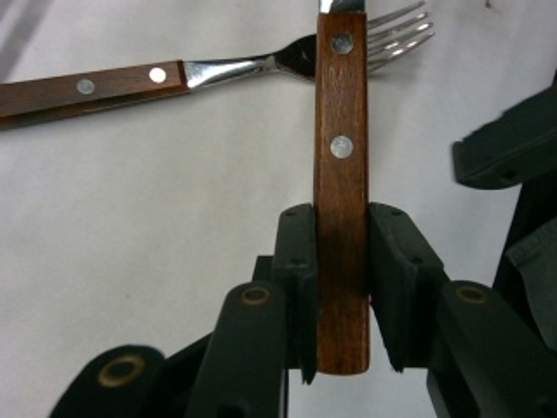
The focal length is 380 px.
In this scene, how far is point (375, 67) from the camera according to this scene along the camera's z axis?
16.9 centimetres

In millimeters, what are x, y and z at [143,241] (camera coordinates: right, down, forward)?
(-53, 13, 155)

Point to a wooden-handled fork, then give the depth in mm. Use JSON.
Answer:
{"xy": [157, 79], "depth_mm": 153}

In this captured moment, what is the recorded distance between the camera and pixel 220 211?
0.522 feet

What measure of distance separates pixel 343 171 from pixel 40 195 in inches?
4.97

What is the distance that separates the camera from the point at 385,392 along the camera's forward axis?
0.513 ft

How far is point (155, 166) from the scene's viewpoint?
0.16 meters

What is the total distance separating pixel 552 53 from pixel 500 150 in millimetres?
145

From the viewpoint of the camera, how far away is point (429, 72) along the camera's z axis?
6.87 inches

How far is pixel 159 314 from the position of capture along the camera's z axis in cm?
15.3

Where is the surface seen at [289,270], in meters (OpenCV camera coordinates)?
(0.002, 0.011, 0.069)

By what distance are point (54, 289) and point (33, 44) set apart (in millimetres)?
99

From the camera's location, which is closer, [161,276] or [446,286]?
[446,286]

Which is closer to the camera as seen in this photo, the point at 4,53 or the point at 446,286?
the point at 446,286

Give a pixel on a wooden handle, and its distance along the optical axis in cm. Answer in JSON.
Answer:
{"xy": [342, 112], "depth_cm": 8.7}

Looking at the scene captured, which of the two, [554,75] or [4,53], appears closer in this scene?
[4,53]

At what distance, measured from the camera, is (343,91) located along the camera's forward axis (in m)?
0.09

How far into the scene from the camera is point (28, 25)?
0.16m

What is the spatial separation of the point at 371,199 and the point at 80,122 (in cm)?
12.5
